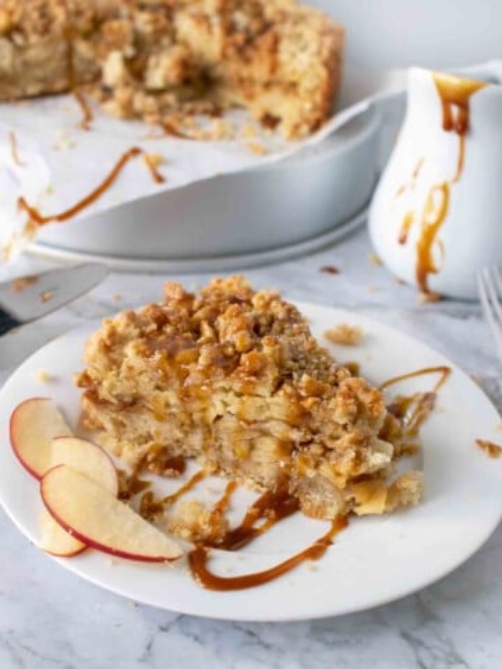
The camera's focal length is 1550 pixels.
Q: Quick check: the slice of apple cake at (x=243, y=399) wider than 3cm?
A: Yes.
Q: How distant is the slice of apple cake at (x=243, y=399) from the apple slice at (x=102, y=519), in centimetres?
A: 6.7cm.
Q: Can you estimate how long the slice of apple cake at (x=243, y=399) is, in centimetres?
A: 12.5cm.
